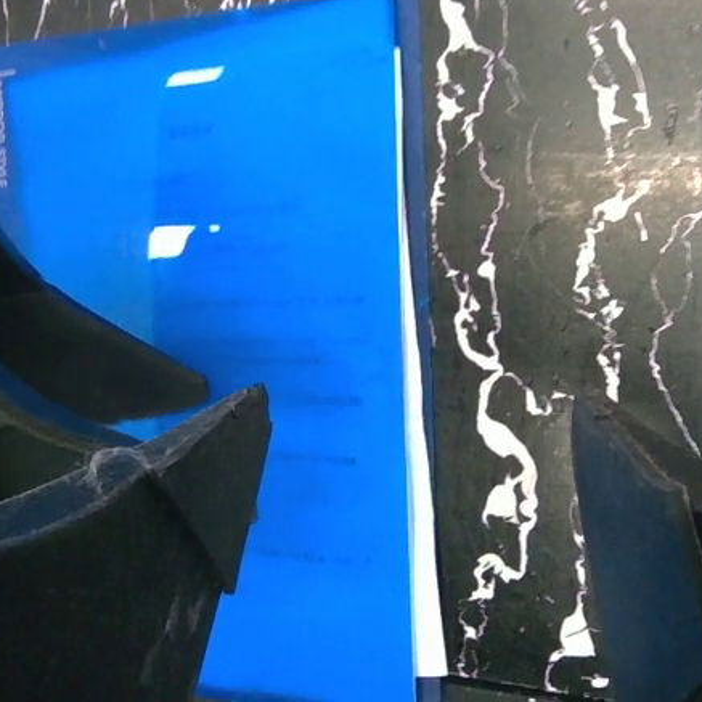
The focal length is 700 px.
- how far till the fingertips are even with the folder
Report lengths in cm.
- approximately 18.6 cm
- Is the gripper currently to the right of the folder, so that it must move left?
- yes
